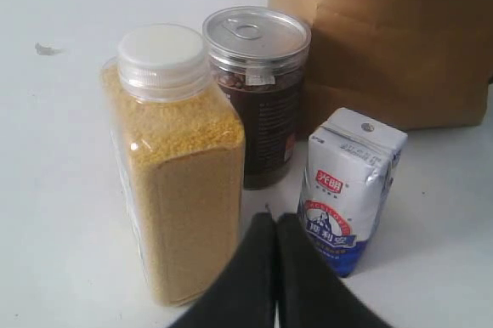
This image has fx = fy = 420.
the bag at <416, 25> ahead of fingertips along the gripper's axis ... 22.2 centimeters
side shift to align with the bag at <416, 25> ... 10.7 centimeters right
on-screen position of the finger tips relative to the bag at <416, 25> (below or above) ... below
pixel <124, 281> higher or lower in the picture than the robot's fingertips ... lower
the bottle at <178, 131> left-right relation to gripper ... left
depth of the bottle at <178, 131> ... 17.7 centimeters
